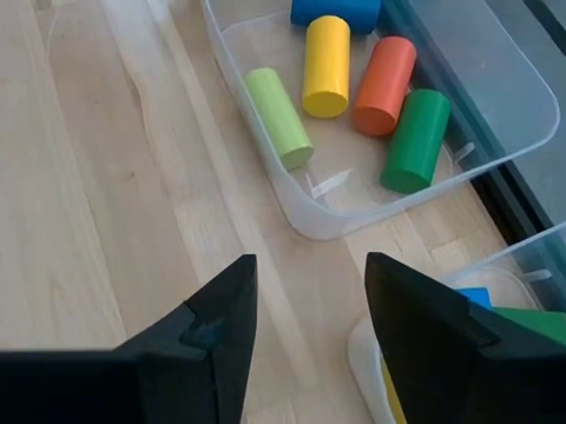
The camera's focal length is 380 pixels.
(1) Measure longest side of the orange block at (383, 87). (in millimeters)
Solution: 69 mm.
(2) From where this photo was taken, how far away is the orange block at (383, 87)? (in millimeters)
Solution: 245 mm.
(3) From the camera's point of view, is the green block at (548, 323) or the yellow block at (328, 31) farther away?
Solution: The yellow block.
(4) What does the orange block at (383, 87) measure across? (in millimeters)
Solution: 30 mm.
